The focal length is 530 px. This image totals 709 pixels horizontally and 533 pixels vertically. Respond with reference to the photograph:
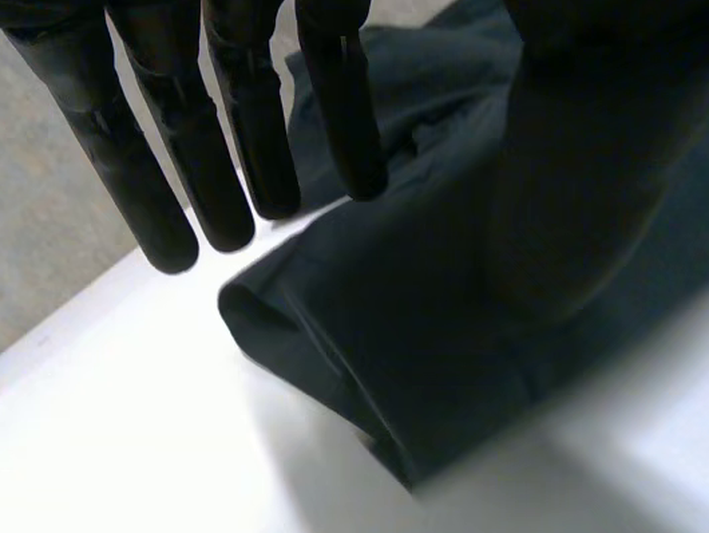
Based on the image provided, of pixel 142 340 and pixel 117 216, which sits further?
pixel 117 216

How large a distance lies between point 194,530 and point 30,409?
0.299 meters

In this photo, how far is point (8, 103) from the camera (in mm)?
562

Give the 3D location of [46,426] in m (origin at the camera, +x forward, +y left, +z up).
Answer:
(0.379, 0.234, -0.121)

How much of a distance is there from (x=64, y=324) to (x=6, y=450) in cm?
20.8

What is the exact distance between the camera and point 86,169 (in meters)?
0.611

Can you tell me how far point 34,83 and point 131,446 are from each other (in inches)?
18.47

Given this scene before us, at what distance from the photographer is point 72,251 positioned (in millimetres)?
630

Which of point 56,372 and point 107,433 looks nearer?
point 107,433

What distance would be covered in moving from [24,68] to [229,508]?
22.14 inches

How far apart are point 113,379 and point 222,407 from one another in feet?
0.511

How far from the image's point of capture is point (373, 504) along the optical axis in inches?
7.13

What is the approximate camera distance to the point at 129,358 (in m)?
0.398

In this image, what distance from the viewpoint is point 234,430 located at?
0.252m

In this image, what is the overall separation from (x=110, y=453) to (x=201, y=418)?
2.80 inches

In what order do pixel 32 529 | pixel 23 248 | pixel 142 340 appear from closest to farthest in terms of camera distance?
1. pixel 32 529
2. pixel 142 340
3. pixel 23 248

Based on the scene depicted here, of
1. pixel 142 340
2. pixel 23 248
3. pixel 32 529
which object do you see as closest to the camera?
pixel 32 529

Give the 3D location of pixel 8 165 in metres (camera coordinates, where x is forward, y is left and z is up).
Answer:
(0.577, 0.392, 0.115)

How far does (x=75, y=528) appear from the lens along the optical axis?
0.841 feet

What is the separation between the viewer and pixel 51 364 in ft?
1.598

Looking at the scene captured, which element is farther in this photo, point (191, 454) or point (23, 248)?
point (23, 248)

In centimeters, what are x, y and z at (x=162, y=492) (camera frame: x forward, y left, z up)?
(24.3, 9.3, -10.9)

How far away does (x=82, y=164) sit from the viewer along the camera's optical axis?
1.994 feet
